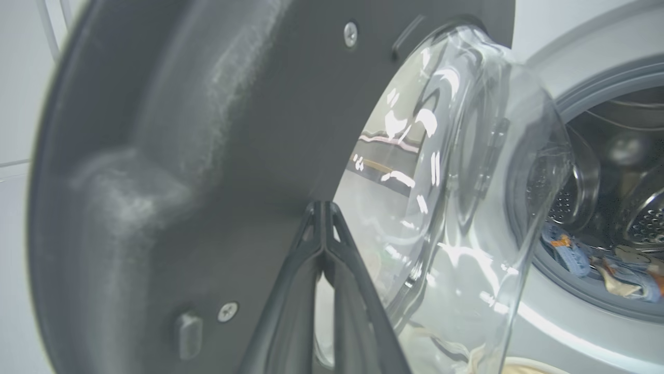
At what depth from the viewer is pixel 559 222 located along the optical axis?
1.424ft

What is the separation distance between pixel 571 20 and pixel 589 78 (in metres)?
0.073

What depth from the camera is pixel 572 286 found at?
0.369 meters

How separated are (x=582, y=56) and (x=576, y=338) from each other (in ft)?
1.367

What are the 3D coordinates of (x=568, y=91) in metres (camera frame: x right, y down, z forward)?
(0.301, -0.113, 0.309)

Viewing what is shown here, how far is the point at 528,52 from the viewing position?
1.025 ft

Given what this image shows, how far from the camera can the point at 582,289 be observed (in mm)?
365

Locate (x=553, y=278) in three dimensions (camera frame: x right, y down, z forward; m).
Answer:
(0.347, 0.155, 0.384)

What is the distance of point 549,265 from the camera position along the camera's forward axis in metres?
0.390

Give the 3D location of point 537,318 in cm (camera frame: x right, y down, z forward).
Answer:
(34.3, 23.2, 40.8)

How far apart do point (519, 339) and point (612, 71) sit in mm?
428

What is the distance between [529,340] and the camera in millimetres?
411

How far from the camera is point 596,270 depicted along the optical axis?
1.267 ft

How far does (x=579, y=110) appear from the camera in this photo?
307 mm

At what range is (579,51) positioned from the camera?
29.0 cm
